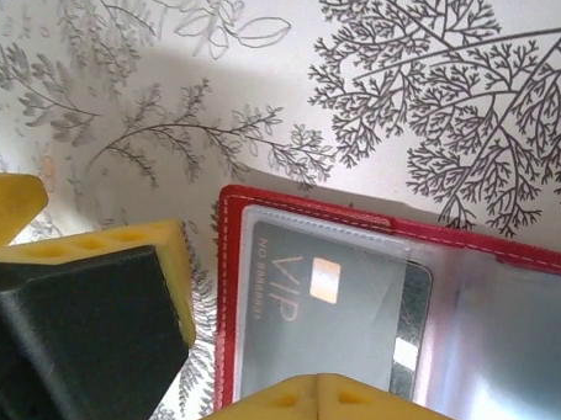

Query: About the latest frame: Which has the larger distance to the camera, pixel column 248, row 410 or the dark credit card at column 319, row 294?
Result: the dark credit card at column 319, row 294
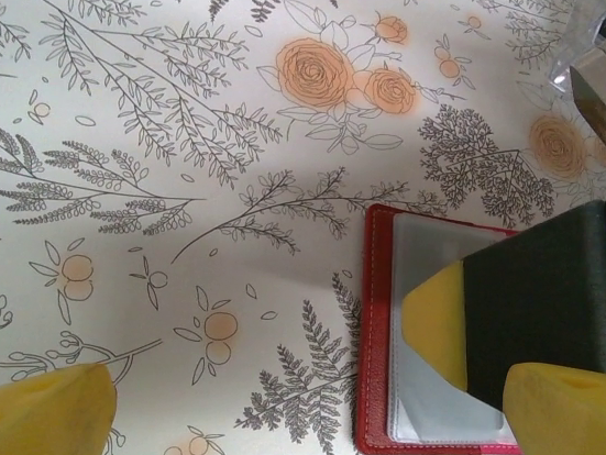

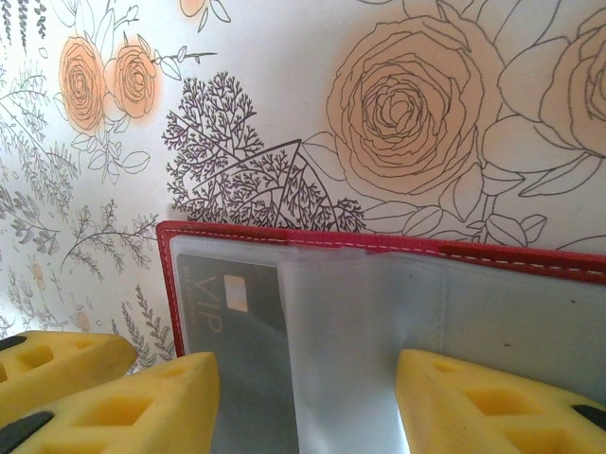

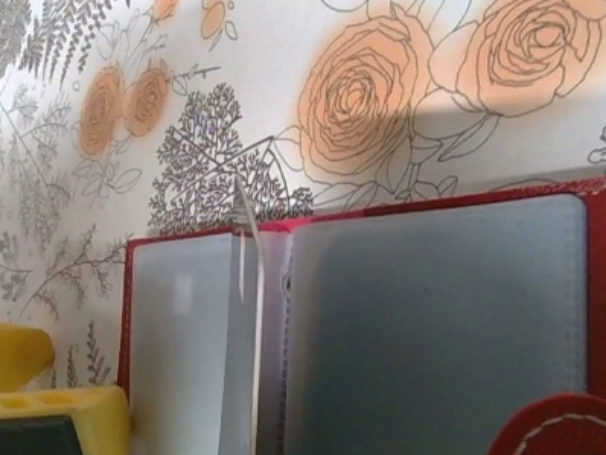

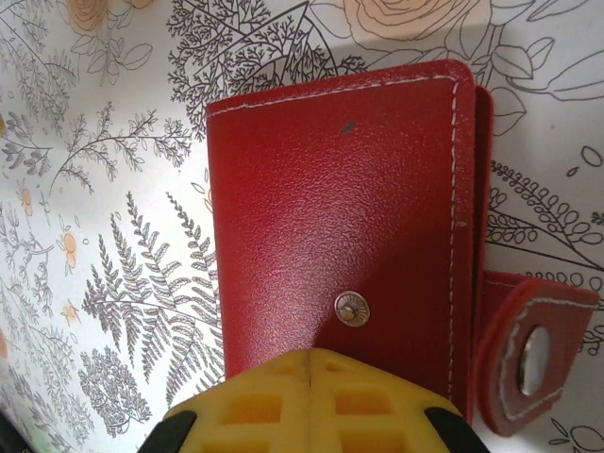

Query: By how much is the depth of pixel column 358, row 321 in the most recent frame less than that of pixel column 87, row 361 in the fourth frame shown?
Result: 0.136 m
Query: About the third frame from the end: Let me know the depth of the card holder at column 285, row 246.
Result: 0.106 m
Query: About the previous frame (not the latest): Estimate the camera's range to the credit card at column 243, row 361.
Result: 0.145 m
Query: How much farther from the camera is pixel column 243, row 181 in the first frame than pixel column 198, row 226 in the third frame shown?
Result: 0.022 m
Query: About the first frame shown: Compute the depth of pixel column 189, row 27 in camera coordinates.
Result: 0.162 m
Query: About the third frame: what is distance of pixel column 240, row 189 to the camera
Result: 0.117 m
